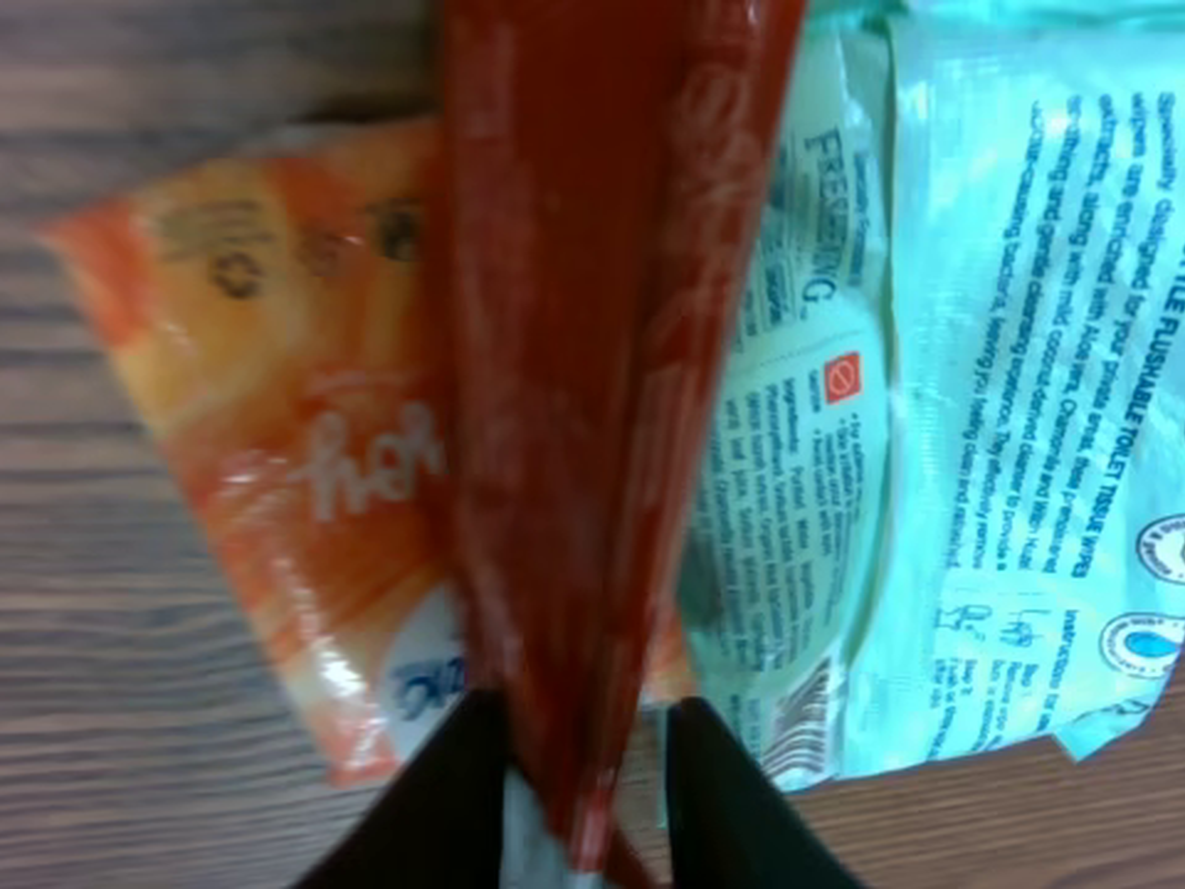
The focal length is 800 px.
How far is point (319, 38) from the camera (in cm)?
8.9
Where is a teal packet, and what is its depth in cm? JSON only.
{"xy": [1087, 137], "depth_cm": 8.1}
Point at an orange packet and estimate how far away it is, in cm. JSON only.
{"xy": [260, 307], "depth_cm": 7.9}
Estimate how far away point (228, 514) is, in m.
0.09
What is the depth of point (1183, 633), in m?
0.10
